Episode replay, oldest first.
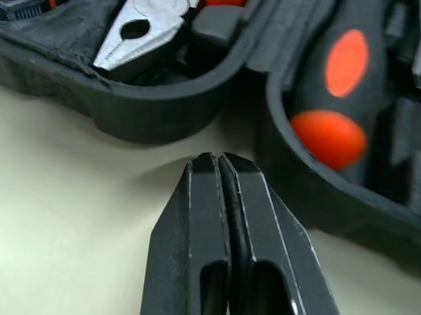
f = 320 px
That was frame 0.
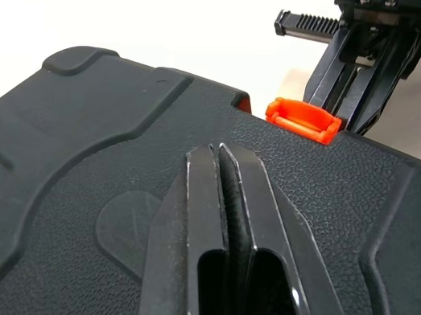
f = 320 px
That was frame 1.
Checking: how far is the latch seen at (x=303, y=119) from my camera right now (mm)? about 131 mm
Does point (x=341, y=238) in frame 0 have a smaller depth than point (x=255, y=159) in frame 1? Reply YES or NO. NO
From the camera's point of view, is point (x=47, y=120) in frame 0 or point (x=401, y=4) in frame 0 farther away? point (x=401, y=4) in frame 0
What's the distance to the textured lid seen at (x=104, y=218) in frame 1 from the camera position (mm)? about 107 mm
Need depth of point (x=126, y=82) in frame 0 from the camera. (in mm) about 96 mm
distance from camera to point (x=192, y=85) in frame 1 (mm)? about 156 mm
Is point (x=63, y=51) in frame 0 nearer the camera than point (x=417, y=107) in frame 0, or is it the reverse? point (x=63, y=51) in frame 0
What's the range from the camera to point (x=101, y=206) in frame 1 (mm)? about 110 mm
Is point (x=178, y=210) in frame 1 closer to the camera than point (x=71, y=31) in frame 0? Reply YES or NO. YES
